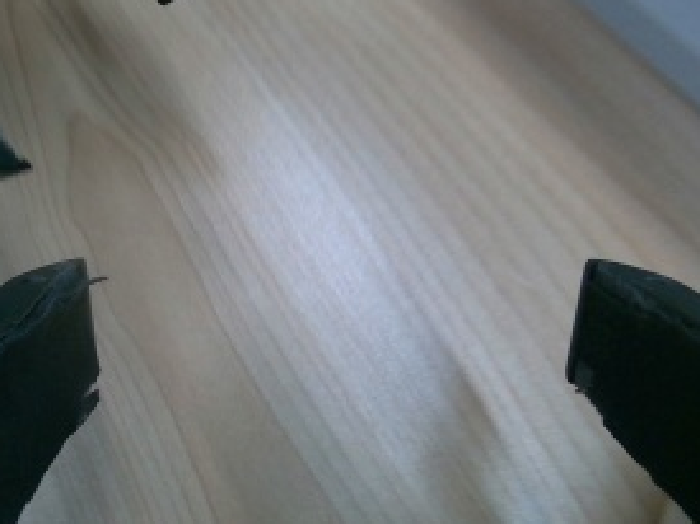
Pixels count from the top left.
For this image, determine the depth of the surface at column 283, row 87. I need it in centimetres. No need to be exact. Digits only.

16

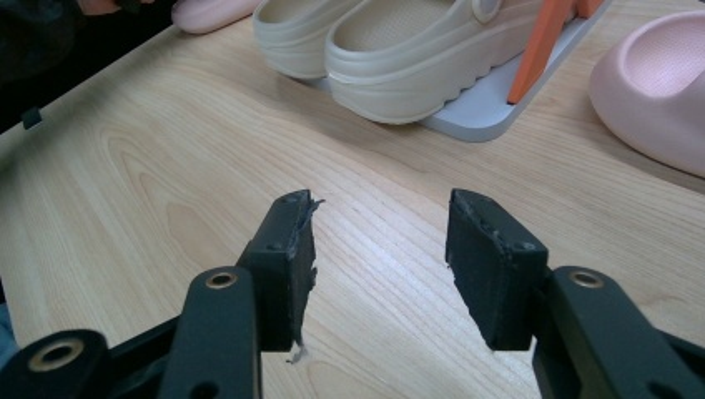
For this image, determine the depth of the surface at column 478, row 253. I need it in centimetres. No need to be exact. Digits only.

8

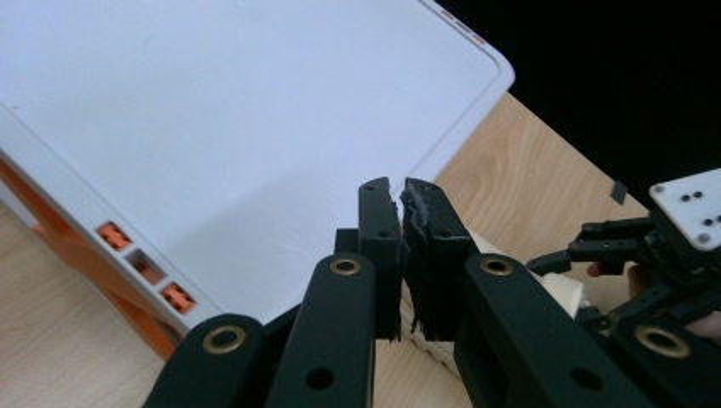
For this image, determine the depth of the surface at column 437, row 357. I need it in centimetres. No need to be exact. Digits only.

30

